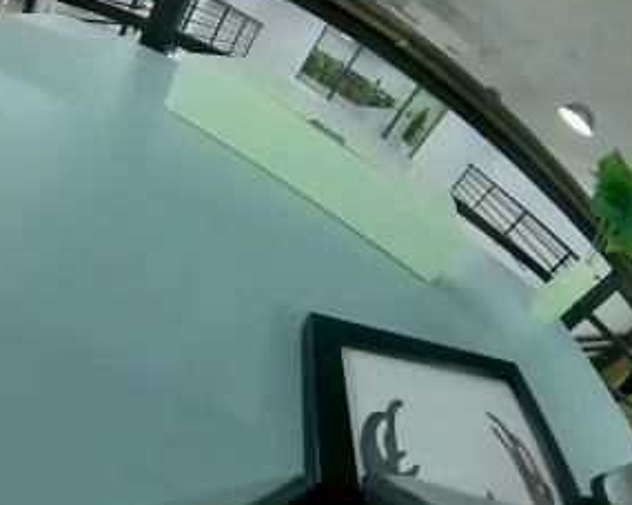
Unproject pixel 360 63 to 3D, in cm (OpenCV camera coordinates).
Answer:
(74.6, -342.9, 578.2)

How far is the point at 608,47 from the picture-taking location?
2911 millimetres

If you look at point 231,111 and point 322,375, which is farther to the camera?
point 231,111

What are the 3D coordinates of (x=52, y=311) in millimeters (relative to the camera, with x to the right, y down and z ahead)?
(-97, 18, 105)

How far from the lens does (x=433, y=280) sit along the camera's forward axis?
33.8 cm

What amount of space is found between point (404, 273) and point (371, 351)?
15.6 cm

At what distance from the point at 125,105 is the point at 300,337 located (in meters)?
0.27

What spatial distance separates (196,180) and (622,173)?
0.53 metres

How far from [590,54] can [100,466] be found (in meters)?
5.37

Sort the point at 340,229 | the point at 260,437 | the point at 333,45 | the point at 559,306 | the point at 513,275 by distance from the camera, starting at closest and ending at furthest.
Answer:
the point at 260,437
the point at 340,229
the point at 559,306
the point at 513,275
the point at 333,45

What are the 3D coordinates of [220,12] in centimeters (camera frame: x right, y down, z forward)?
(-136.7, -346.6, 437.9)

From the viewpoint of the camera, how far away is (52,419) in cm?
7.7

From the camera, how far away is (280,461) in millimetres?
106

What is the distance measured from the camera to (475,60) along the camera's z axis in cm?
519.1

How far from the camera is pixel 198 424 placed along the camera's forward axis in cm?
10.1

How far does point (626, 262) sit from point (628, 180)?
0.69m

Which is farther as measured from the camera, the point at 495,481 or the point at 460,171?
the point at 460,171

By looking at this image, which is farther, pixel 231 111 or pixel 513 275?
pixel 513 275

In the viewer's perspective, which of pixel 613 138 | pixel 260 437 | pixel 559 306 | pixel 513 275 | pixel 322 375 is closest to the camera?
pixel 260 437

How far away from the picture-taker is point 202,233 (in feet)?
0.62

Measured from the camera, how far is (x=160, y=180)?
0.699 feet

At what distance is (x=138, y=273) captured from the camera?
0.466 feet

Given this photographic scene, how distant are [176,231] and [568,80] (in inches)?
232.41
